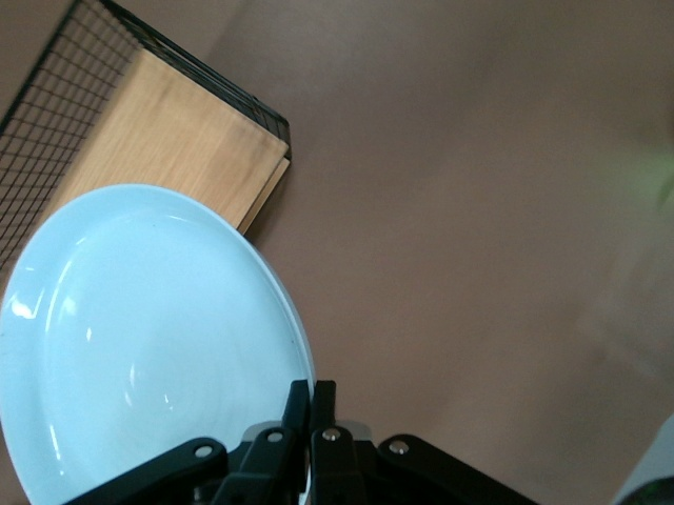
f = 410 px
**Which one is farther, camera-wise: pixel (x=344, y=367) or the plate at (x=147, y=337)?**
pixel (x=344, y=367)

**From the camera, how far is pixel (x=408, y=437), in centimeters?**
11.2 centimeters

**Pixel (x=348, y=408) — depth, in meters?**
0.601 meters

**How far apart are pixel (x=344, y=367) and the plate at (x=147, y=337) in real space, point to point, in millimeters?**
437 millimeters

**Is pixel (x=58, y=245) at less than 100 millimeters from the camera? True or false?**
false

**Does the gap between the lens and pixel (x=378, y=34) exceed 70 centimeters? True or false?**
false

